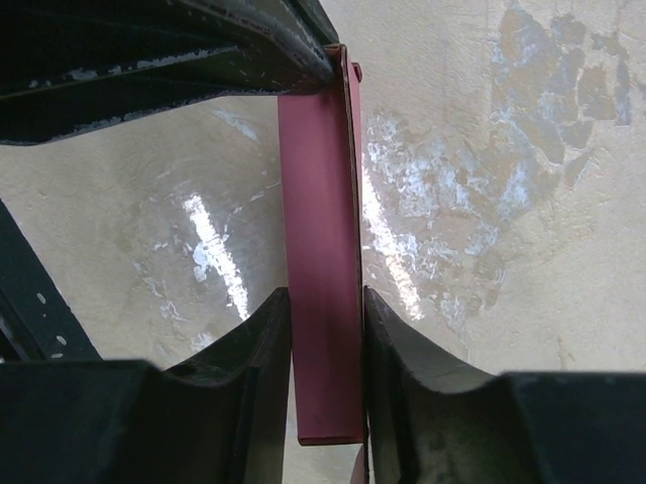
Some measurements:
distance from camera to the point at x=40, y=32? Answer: Approximately 6.2 centimeters.
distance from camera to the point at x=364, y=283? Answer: Approximately 21.6 centimeters.
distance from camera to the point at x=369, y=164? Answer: Approximately 20.4 centimeters.
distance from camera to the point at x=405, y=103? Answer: Approximately 20.0 centimeters.
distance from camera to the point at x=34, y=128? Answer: Approximately 7.8 centimeters.
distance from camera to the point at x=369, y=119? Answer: Approximately 20.0 centimeters.
